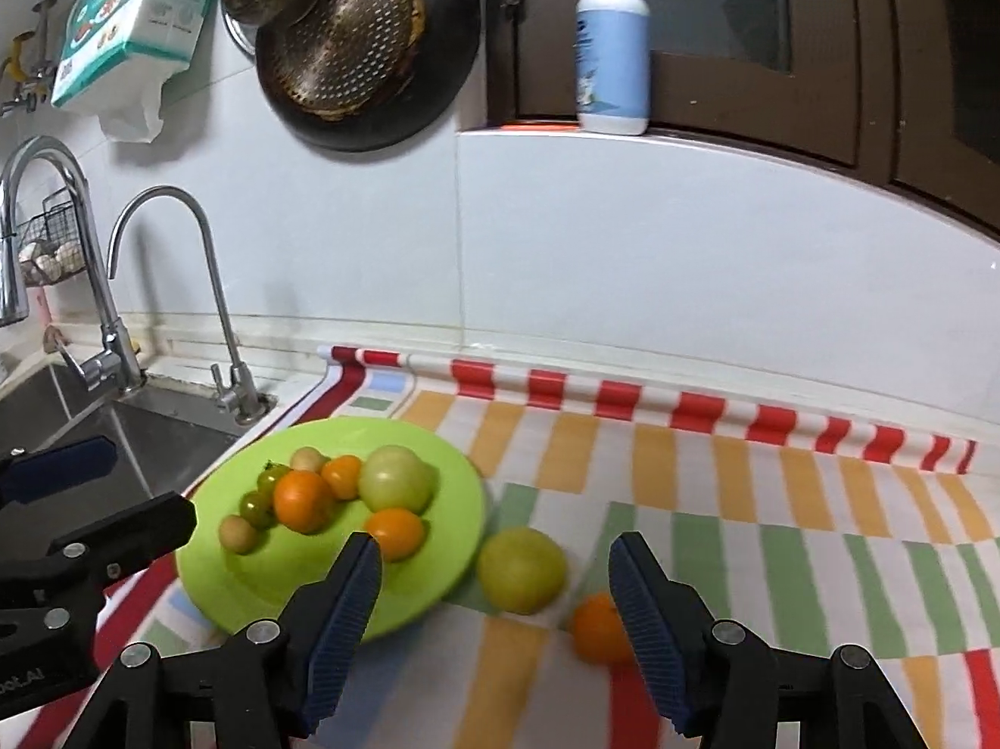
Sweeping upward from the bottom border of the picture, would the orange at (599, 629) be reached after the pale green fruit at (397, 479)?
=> no
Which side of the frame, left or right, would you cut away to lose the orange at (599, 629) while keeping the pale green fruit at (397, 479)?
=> right
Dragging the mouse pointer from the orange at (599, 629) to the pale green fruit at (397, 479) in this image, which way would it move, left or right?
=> left
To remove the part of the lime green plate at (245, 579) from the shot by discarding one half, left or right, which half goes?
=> left
